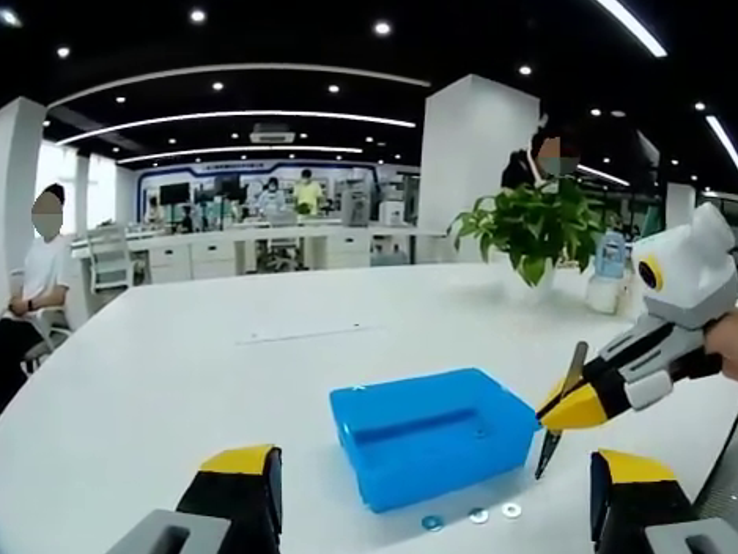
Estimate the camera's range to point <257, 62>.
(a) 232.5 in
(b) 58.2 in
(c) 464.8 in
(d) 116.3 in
d
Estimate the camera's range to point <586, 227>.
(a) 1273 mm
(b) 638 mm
b
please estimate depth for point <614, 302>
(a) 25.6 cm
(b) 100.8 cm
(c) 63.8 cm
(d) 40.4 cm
c
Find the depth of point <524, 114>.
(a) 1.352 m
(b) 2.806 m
b
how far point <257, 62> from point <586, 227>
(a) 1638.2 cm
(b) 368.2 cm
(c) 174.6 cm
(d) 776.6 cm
b
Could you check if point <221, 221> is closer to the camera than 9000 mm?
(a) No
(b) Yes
b
